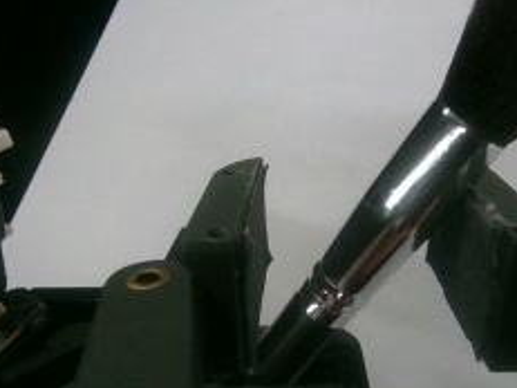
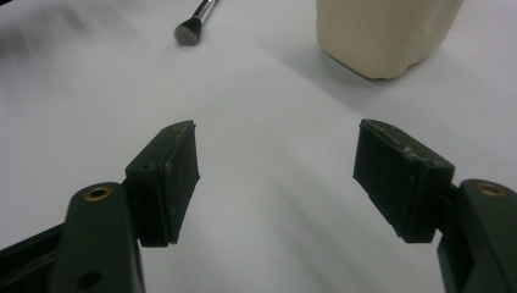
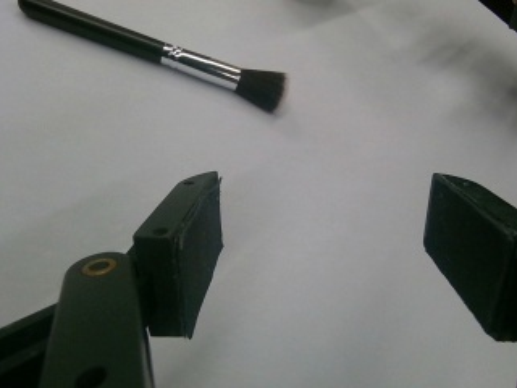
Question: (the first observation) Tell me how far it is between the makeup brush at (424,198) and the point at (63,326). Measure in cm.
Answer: 11.4

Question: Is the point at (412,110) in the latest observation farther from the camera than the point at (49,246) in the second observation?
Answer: Yes.

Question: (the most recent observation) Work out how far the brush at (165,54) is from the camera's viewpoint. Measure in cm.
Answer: 20.8

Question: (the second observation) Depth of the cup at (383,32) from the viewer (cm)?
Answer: 17.2

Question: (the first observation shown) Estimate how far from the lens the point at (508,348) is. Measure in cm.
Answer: 7.5

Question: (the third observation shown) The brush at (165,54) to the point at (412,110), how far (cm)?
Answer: 19.9

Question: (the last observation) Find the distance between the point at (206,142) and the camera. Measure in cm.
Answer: 19.8

